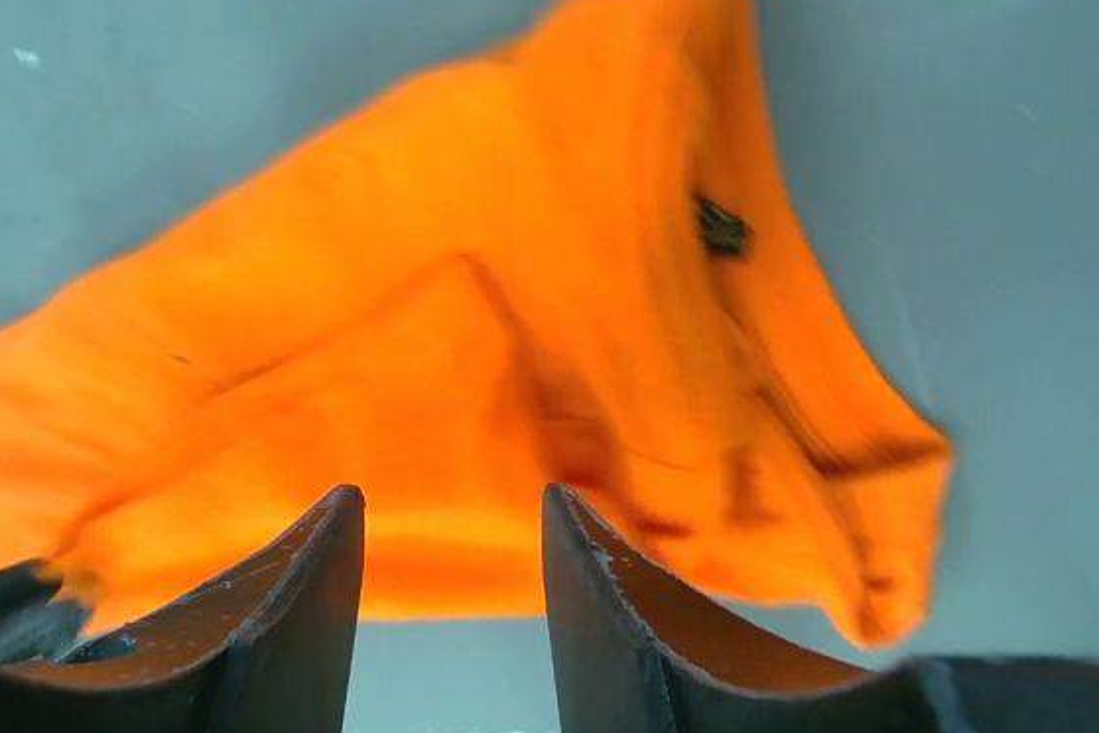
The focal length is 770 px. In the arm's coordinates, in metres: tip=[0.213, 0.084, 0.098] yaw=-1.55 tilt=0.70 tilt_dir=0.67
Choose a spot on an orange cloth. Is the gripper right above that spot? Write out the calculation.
Orange cloth: pixel (467, 304)
Going straight down, the gripper lands at: (570, 398)
Error right in the image ≈ -0.032 m
Error up in the image ≈ 0.022 m
Image right, in the arm's axes = (cos(yaw), sin(yaw)) = (cos(-1.55), sin(-1.55)) = (0.021, -1.000)
Image up, in the arm's axes = (-sin(yaw), cos(yaw)) = (1.000, 0.021)
Move = error right × image right + error up × image up = -0.032 × (0.021, -1.000) + 0.022 × (1.000, 0.021) = (0.021, 0.032) m
Goal = tip + move = (0.213, 0.084) + (0.021, 0.032) = (0.234, 0.116) m
Distance to move = √(0.021² + 0.032²) = 0.038 m
Lined up (within 0.02 m)? 0.038 ≥ 0.02, so no
